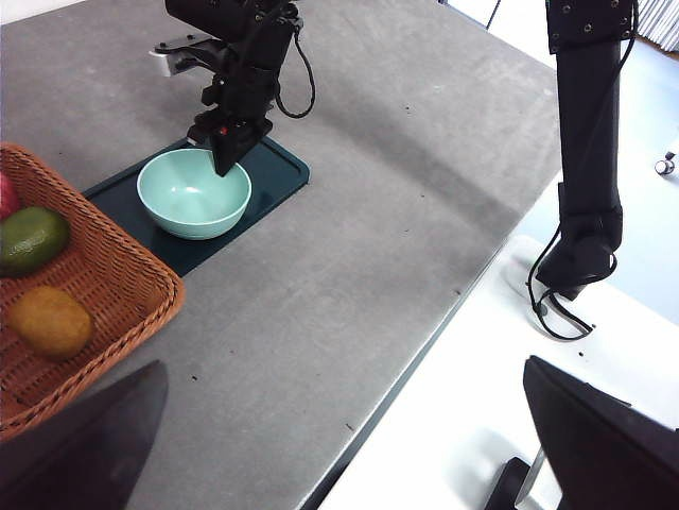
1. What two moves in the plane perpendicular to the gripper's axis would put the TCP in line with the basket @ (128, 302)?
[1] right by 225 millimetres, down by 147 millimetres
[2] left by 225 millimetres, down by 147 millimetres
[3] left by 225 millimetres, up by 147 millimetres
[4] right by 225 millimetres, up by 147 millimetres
2
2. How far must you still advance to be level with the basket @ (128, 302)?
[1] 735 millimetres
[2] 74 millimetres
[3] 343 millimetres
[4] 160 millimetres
3
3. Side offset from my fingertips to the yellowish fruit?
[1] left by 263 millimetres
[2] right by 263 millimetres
1
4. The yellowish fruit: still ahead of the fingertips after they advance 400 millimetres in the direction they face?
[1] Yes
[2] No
2
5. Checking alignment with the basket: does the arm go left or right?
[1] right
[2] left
2
